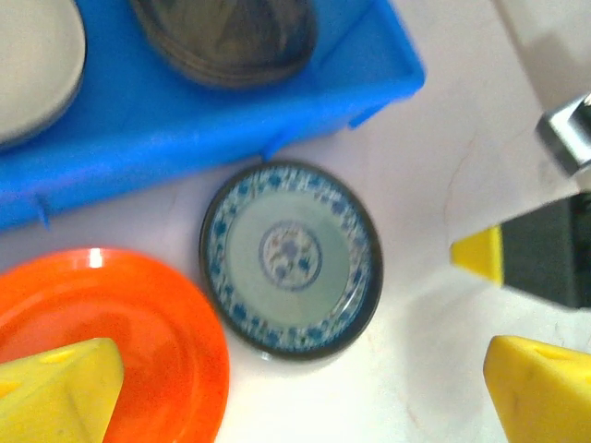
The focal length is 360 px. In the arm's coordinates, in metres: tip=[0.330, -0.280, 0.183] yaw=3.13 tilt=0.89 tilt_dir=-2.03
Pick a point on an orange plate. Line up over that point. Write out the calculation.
Orange plate: pixel (162, 337)
Where the gripper would land: (184, 350)
Error right in the image ~ -0.013 m
Error up in the image ~ 0.008 m
Image right, in the arm's axes = (cos(yaw), sin(yaw)) = (cos(3.13), sin(3.13)) = (-1.000, 0.012)
Image up, in the arm's axes = (-sin(yaw), cos(yaw)) = (-0.012, -1.000)
Move = error right * image right + error up * image up = -0.013 * (-1.000, 0.012) + 0.008 * (-0.012, -1.000) = (0.013, -0.008) m
New position = tip + move = (0.330, -0.280) + (0.013, -0.008) = (0.343, -0.288) m
Length of the move = sqrt(0.013**2 + (-0.008)**2) = 0.015 m
Already lined up (within 0.02 m)? 0.015 < 0.02, so yes
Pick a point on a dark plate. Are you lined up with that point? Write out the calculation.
Dark plate: pixel (226, 37)
Where the gripper would land: (184, 350)
Error right in the image ~ 0.007 m
Error up in the image ~ 0.231 m
Image right, in the arm's axes = (cos(yaw), sin(yaw)) = (cos(3.13), sin(3.13)) = (-1.000, 0.012)
Image up, in the arm's axes = (-sin(yaw), cos(yaw)) = (-0.012, -1.000)
Move = error right * image right + error up * image up = 0.007 * (-1.000, 0.012) + 0.231 * (-0.012, -1.000) = (-0.010, -0.231) m
New position = tip + move = (0.330, -0.280) + (-0.010, -0.231) = (0.320, -0.511) m
Length of the move = sqrt((-0.010)**2 + (-0.231)**2) = 0.231 m
Lined up (within 0.02 m)? 0.231 >= 0.02, so no
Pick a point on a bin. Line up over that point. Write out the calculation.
Bin: pixel (231, 120)
Where the gripper would land: (184, 350)
Error right in the image ~ -0.004 m
Error up in the image ~ 0.108 m
Image right, in the arm's axes = (cos(yaw), sin(yaw)) = (cos(3.13), sin(3.13)) = (-1.000, 0.012)
Image up, in the arm's axes = (-sin(yaw), cos(yaw)) = (-0.012, -1.000)
Move = error right * image right + error up * image up = -0.004 * (-1.000, 0.012) + 0.108 * (-0.012, -1.000) = (0.003, -0.108) m
New position = tip + move = (0.330, -0.280) + (0.003, -0.108) = (0.333, -0.388) m
Length of the move = sqrt(0.003**2 + (-0.108)**2) = 0.108 m
Already lined up (within 0.02 m)? 0.108 >= 0.02, so no
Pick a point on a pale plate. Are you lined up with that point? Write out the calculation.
Pale plate: pixel (32, 65)
Where the gripper would land: (184, 350)
Error right in the image ~ -0.105 m
Error up in the image ~ 0.159 m
Image right, in the arm's axes = (cos(yaw), sin(yaw)) = (cos(3.13), sin(3.13)) = (-1.000, 0.012)
Image up, in the arm's axes = (-sin(yaw), cos(yaw)) = (-0.012, -1.000)
Move = error right * image right + error up * image up = -0.105 * (-1.000, 0.012) + 0.159 * (-0.012, -1.000) = (0.103, -0.160) m
New position = tip + move = (0.330, -0.280) + (0.103, -0.160) = (0.433, -0.440) m
Length of the move = sqrt(0.103**2 + (-0.160)**2) = 0.190 m
Lined up (within 0.02 m)? 0.190 >= 0.02, so no
